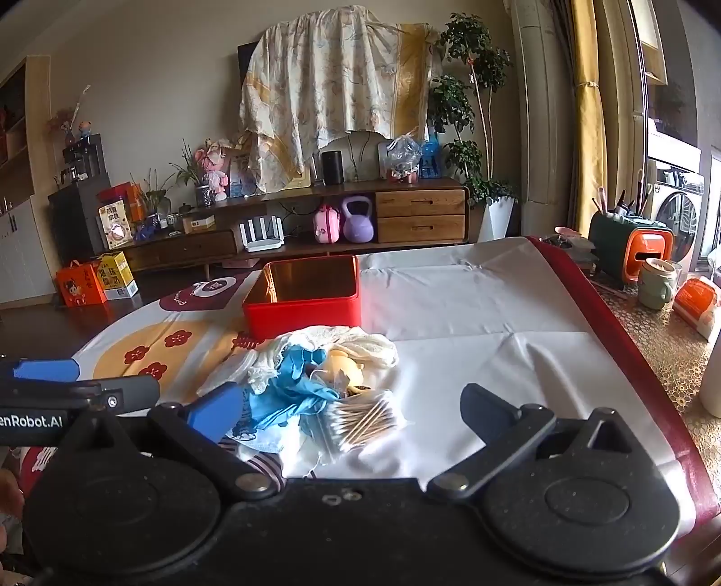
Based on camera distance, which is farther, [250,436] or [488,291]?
[488,291]

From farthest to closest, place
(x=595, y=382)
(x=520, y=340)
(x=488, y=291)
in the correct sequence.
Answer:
(x=488, y=291), (x=520, y=340), (x=595, y=382)

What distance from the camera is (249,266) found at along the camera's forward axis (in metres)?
2.179

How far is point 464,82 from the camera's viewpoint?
1.545 meters

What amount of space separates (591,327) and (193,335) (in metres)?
0.689

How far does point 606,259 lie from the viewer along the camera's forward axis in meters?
0.568

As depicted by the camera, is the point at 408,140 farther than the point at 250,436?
Yes

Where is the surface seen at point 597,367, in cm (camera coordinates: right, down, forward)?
(34.4, 8.5, 37.7)

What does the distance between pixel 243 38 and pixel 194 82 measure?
0.443 m

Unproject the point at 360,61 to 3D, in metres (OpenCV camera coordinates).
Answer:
(0.042, -1.437, 1.584)

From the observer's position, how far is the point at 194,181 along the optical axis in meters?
1.882

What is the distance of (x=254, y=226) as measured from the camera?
6.662 feet

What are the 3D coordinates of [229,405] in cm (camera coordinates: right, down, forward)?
(-4.6, 3.7, 11.6)

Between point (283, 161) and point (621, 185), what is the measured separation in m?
2.003

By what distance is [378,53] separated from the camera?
157.5 cm

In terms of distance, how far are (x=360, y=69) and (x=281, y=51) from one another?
504 mm

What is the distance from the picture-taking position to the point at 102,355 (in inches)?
20.35

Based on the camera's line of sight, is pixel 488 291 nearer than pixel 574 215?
Yes

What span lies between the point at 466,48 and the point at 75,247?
9.899 feet

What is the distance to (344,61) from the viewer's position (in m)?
1.572

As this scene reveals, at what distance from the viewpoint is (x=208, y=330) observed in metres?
0.569

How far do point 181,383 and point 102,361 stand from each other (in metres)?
0.226

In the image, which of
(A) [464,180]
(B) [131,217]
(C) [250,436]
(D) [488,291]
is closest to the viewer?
(C) [250,436]
